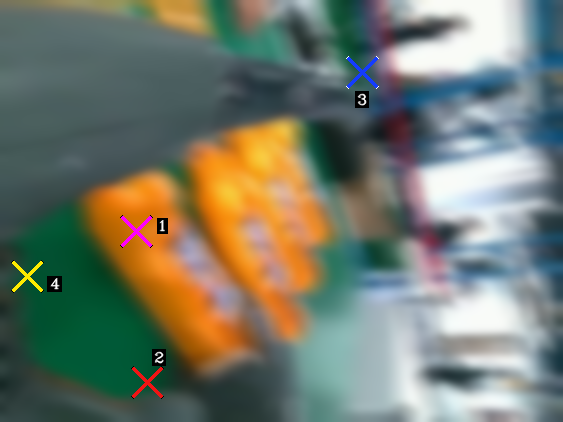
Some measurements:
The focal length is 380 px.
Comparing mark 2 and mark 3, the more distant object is mark 3.
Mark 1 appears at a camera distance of 288mm.
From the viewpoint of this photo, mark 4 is 259mm away.
